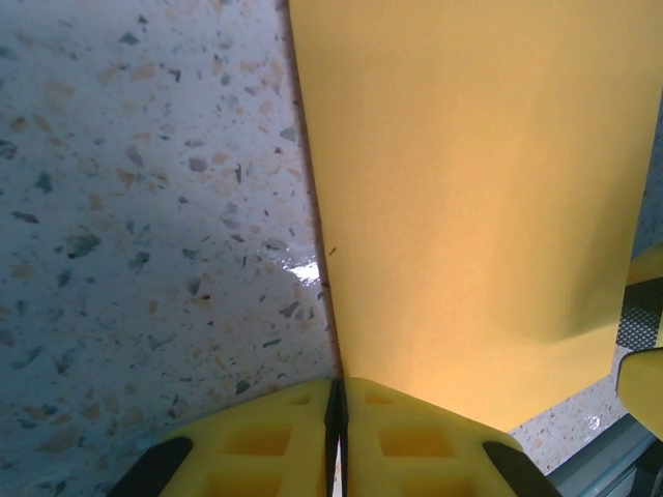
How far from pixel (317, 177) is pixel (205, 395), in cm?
About 4.6 cm, straight-line.

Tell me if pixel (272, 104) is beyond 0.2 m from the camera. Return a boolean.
false

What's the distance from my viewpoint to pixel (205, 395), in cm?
About 7.6 cm.

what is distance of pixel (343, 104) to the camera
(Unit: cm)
Pixel (343, 104) sits about 7.1 cm away.

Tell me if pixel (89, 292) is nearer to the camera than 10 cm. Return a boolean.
true

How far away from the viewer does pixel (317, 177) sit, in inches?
About 2.9 in from the camera.

